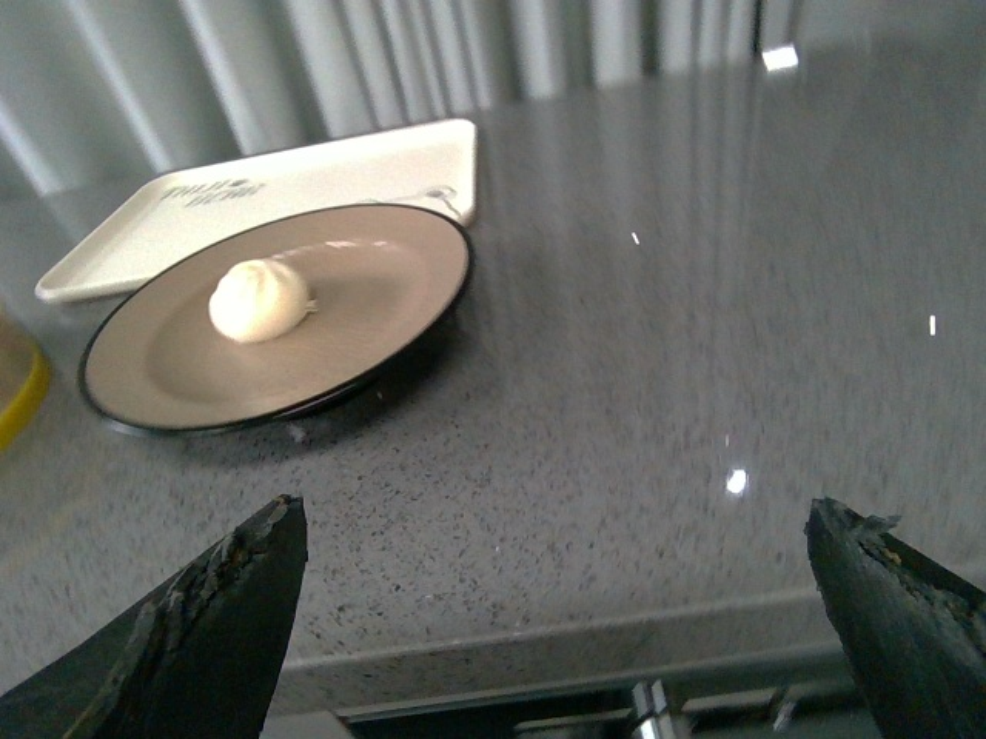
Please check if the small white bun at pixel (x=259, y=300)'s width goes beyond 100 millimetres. no
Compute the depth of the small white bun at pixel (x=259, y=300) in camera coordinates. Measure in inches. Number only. 13.7
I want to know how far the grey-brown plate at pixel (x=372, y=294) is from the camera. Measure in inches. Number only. 15.1
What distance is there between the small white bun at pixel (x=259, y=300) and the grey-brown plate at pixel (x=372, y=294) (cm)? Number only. 6.8
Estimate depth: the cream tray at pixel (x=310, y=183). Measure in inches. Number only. 24.5
